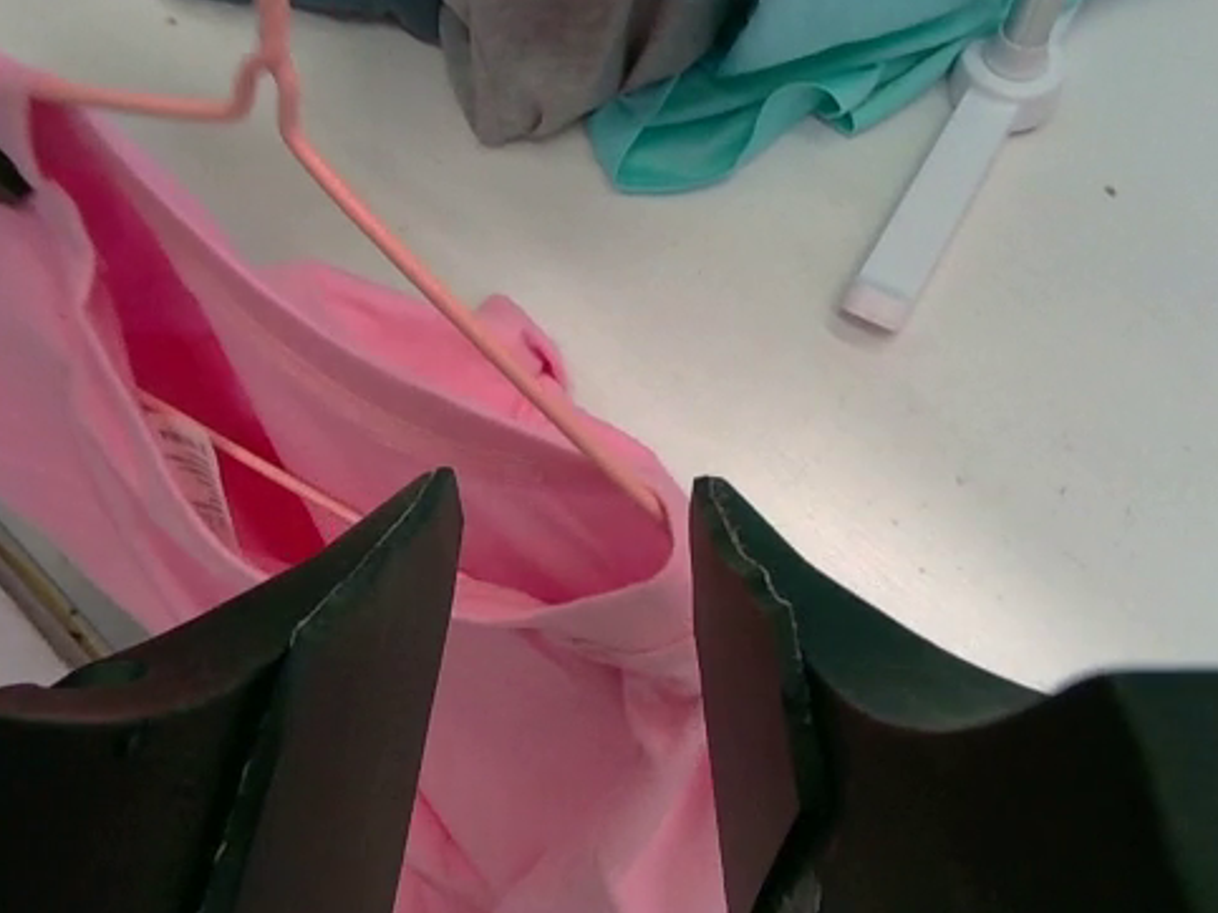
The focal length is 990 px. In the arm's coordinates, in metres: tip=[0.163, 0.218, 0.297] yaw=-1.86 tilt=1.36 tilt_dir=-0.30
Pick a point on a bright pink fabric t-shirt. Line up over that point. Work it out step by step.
Bright pink fabric t-shirt: pixel (3, 331)
Going straight down, the gripper lands at: (583, 750)
Gap right in the picture ~ -0.157 m
Gap up in the picture ~ 0.081 m
Picture right, in the arm's axes = (cos(yaw), sin(yaw)) = (cos(-1.86), sin(-1.86)) = (-0.285, -0.958)
Picture up, in the arm's axes = (-sin(yaw), cos(yaw)) = (0.958, -0.285)
Move = gap right * picture right + gap up * picture up = -0.157 * (-0.285, -0.958) + 0.081 * (0.958, -0.285) = (0.122, 0.127) m
Goal = tip + move = (0.163, 0.218) + (0.122, 0.127) = (0.285, 0.345) m
Length of the move = sqrt(0.122**2 + 0.127**2) = 0.176 m
Already lined up (within 0.02 m)? 0.176 >= 0.02, so no
